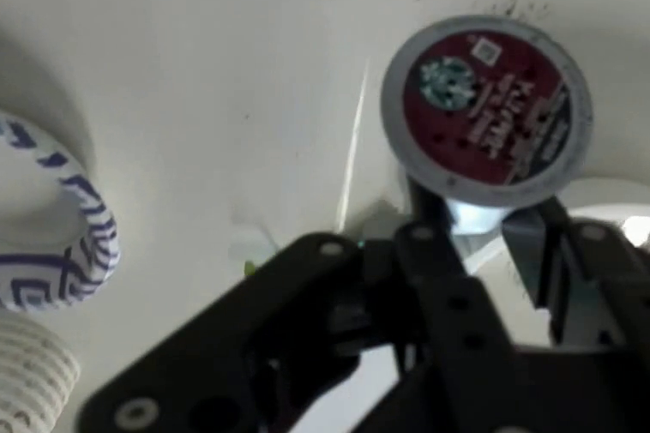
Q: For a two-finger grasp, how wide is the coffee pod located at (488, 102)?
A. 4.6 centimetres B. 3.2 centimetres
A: A.
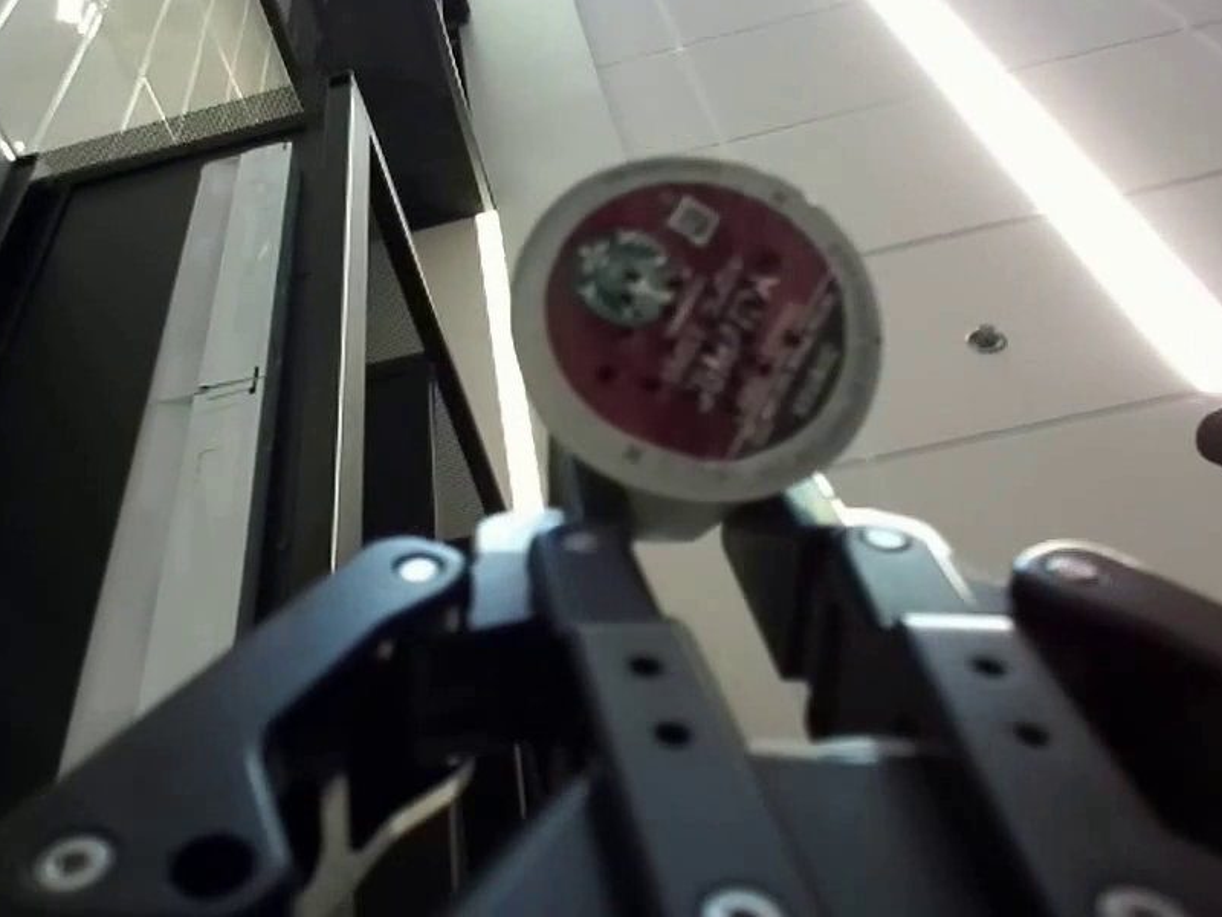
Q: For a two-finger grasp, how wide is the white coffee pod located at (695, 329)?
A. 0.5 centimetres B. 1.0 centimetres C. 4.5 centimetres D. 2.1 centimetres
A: C.
